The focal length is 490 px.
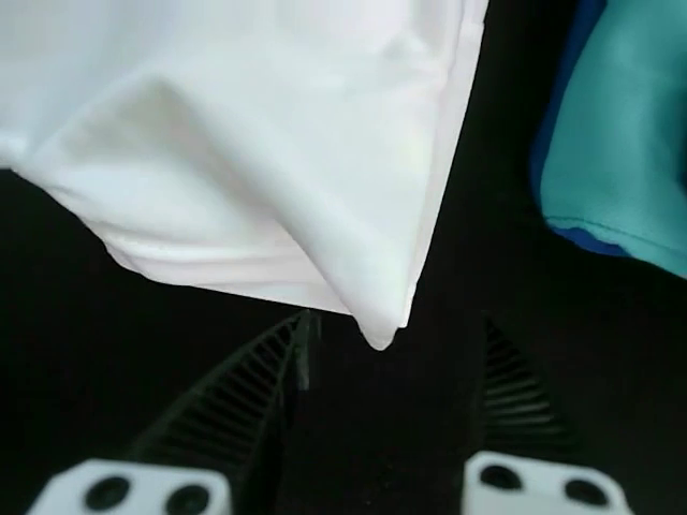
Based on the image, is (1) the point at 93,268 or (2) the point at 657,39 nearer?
(2) the point at 657,39

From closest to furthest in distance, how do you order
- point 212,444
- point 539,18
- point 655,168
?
point 212,444, point 655,168, point 539,18

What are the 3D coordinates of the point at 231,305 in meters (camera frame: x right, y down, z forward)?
(-0.039, 0.020, 0.178)

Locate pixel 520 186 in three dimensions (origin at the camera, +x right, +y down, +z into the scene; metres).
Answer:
(0.064, -0.023, 0.172)

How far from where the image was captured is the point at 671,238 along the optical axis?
12.4cm

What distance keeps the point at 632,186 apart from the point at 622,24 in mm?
45

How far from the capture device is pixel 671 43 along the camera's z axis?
12.5 centimetres

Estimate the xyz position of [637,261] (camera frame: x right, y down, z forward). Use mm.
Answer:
(109, 4, 178)

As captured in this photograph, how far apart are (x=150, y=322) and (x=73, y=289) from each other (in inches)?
1.18

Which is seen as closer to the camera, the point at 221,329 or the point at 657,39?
the point at 657,39

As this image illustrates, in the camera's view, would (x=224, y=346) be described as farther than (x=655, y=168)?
Yes

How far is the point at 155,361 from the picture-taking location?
18.6 centimetres

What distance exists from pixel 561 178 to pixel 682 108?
3.3cm

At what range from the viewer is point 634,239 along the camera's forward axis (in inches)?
4.94

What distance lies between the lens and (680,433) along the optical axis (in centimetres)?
19.6

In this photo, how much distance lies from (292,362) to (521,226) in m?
0.10

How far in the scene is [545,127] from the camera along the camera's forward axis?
0.16 meters

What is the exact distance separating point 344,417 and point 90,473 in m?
0.12

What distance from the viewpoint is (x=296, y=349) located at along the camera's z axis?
0.12 m

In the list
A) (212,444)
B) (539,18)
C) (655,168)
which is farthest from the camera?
(539,18)

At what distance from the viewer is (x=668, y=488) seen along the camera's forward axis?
0.662 ft

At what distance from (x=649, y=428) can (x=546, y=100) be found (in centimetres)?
13.7

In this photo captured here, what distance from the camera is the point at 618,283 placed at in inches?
7.10
